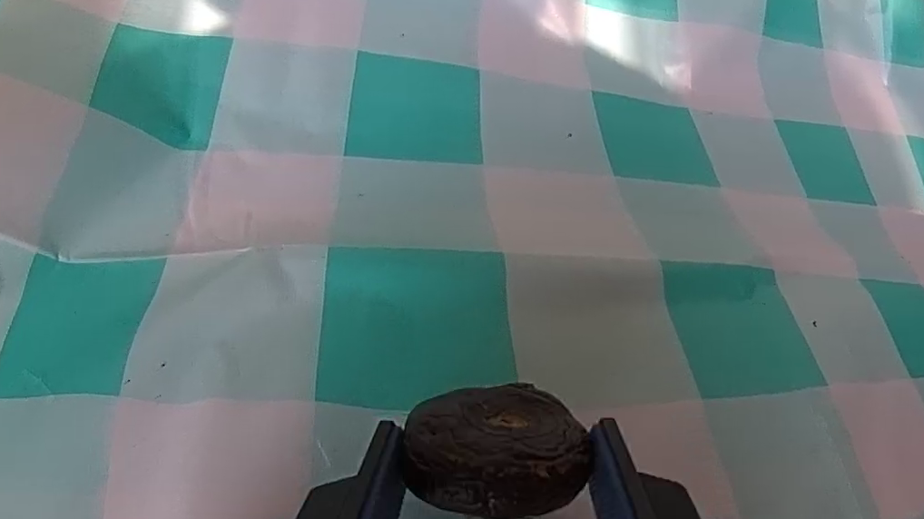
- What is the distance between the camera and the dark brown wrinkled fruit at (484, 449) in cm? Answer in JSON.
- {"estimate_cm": 10.9}
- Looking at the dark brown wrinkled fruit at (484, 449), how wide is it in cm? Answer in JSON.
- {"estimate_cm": 3.8}
